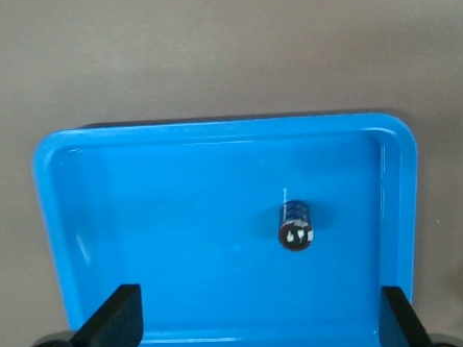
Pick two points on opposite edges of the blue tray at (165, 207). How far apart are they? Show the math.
Real size ≈ 33.2 cm
Edges: (53, 255), (413, 242)
Apparent size = √((413 − 53)² + (255 − 242)²) = 360 px
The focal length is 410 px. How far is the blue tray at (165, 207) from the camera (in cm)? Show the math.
Depth = focal length × real size / apparent size = 410 × 33.2 / 360 = 37.8 cm
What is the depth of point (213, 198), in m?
0.382
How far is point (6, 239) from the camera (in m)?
0.395
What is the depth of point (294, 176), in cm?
37.6
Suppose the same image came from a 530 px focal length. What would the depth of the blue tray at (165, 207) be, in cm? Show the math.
Depth = focal length × real size / apparent size = 530 × 33.2 / 360 = 48.9 cm
